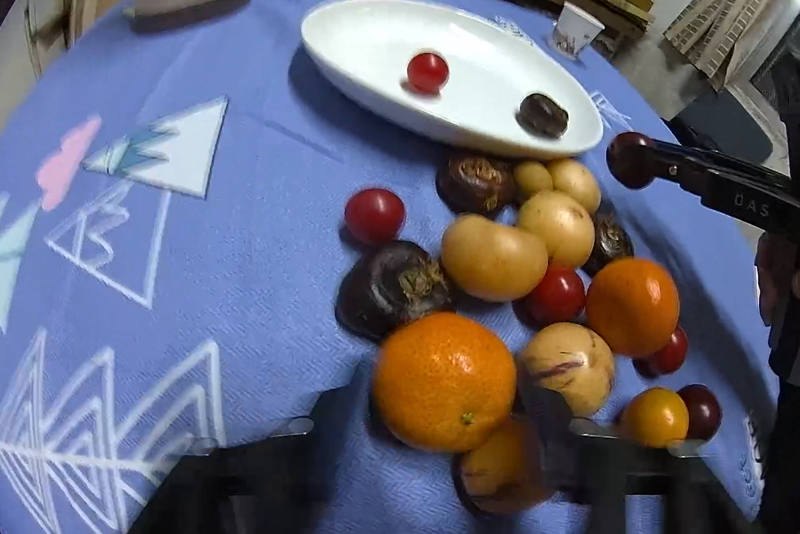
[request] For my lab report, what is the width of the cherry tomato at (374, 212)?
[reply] 26 millimetres
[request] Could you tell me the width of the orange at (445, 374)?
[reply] 44 millimetres
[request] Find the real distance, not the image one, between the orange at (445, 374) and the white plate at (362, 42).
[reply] 279 millimetres
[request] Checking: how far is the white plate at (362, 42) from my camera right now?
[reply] 237 millimetres
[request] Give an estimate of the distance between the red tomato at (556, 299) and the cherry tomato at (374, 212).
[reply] 87 millimetres
